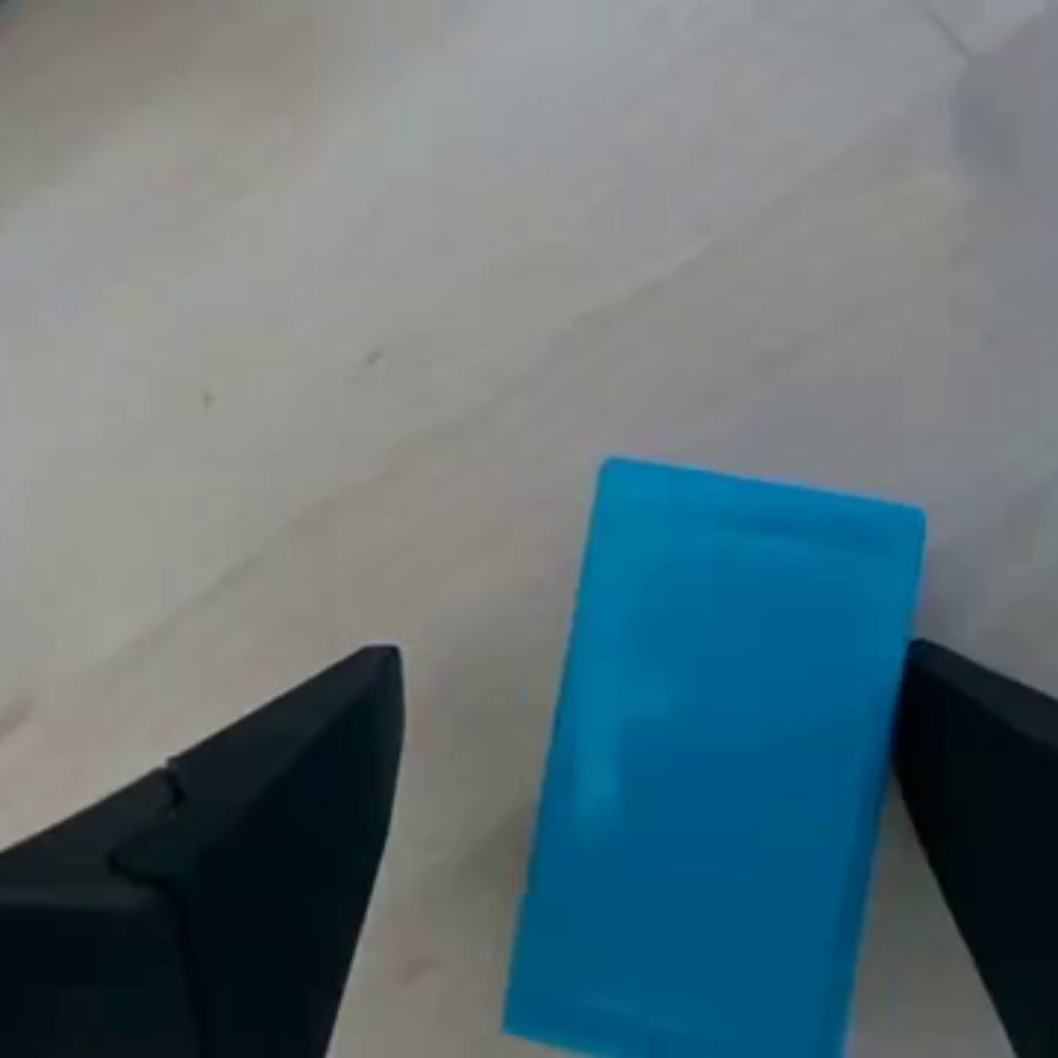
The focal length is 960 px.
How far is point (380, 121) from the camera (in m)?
0.121
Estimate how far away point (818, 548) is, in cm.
9.2
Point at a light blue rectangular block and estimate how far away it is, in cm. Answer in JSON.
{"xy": [686, 938], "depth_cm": 8.9}
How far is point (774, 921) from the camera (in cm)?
8.8
